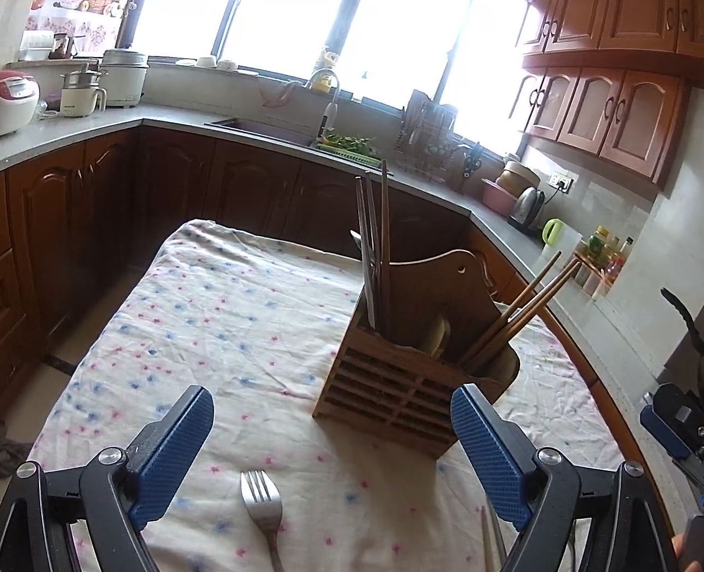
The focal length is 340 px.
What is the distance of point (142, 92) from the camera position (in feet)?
4.647

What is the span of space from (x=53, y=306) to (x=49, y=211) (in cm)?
34.6

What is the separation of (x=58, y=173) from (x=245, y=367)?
0.948 metres

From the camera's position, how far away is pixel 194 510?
18.4cm

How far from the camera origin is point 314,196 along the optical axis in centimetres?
127.6

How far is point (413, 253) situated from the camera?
55.51 inches

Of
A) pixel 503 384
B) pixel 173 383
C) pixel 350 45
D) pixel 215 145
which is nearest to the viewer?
pixel 503 384

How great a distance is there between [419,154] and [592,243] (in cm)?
92.0

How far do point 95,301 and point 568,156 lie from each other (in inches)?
90.97

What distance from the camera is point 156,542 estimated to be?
0.489ft

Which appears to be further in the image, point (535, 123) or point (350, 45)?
point (350, 45)

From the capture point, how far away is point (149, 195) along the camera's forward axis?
1212 millimetres

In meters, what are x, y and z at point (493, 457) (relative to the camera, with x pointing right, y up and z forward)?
(0.039, -0.046, 0.077)

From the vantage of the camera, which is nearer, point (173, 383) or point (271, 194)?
point (173, 383)

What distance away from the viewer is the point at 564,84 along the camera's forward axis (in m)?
1.130

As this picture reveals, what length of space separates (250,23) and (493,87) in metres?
1.505

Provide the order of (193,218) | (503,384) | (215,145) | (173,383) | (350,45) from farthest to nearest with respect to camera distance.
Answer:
(350,45) → (193,218) → (215,145) → (173,383) → (503,384)

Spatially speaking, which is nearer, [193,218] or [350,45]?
[193,218]

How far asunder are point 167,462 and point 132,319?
30.9 cm

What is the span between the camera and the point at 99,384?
0.230 meters

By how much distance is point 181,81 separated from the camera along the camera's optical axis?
1.432 m

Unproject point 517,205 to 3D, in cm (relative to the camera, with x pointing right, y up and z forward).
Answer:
(79.7, 38.6, 144.4)

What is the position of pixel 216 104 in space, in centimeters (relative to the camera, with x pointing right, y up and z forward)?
(-70.9, 98.9, 151.1)
